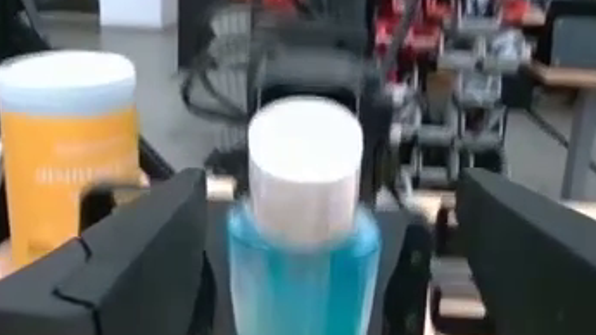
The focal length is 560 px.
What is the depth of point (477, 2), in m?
2.020
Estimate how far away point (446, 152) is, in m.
2.180
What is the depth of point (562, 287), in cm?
7.2
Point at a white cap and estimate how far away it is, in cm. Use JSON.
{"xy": [303, 128], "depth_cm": 10.7}
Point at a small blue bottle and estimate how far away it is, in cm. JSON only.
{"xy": [303, 230], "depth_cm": 10.6}
